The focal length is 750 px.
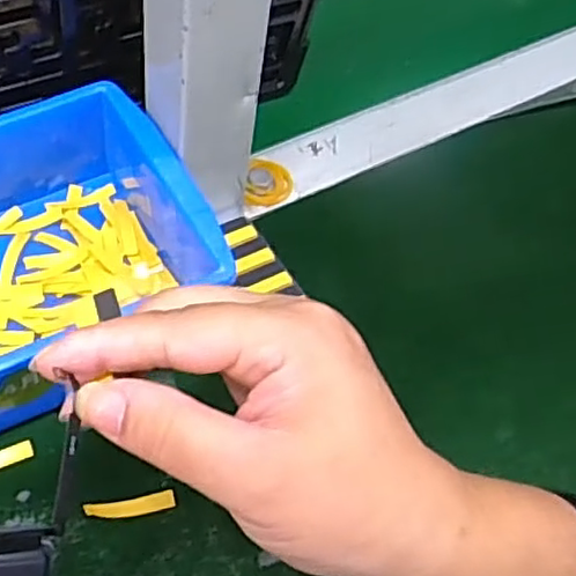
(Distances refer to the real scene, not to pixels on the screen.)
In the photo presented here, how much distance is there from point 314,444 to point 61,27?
25.0 cm

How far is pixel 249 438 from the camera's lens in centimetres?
19.6

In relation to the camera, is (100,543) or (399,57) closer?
(100,543)

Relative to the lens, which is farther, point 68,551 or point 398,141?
point 398,141

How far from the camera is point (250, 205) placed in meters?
0.41

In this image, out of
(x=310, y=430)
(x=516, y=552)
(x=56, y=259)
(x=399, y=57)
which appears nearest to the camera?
(x=310, y=430)

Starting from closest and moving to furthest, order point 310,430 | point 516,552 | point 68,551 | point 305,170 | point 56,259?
point 310,430, point 516,552, point 68,551, point 56,259, point 305,170

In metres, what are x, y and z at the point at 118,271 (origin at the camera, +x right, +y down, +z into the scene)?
(-0.084, -0.008, 0.362)

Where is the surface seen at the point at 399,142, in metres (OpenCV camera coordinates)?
(0.065, -0.087, 0.461)

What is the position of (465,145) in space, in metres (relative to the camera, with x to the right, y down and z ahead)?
(0.105, -0.086, 0.469)

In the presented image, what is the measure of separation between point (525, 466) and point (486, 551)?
0.477 feet

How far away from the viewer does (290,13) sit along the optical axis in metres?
0.42

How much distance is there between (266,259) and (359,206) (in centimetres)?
8.0

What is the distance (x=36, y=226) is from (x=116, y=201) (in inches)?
1.71

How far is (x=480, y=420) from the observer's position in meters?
0.36

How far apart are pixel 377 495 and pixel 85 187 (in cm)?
26.4

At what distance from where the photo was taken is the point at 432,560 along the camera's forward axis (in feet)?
0.68

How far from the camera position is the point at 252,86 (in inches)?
13.27

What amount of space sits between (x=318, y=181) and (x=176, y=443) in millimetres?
265

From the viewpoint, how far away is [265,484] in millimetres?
192

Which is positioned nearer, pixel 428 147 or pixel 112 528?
pixel 112 528

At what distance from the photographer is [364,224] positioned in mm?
422

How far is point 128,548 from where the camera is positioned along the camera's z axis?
0.990ft
